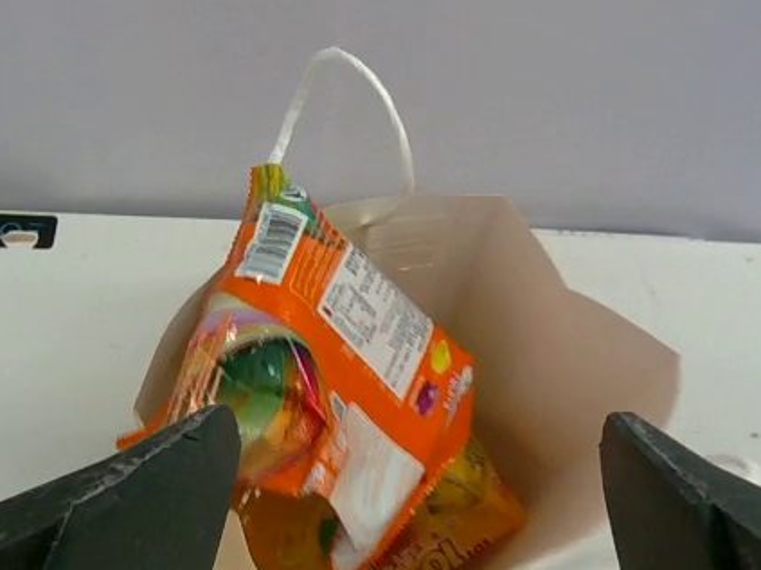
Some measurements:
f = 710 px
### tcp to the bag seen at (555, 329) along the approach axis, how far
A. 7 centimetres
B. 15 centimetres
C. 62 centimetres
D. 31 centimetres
B

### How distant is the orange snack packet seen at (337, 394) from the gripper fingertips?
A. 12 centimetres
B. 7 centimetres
A

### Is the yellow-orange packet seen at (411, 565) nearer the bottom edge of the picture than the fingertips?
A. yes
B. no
A

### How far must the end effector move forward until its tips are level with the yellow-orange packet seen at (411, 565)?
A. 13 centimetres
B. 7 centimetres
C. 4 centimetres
B

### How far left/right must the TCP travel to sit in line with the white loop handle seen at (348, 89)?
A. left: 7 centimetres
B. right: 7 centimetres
A

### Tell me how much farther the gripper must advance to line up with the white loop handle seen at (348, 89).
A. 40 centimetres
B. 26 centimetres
A

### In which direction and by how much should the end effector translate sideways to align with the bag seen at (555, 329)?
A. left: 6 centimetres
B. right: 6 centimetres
B

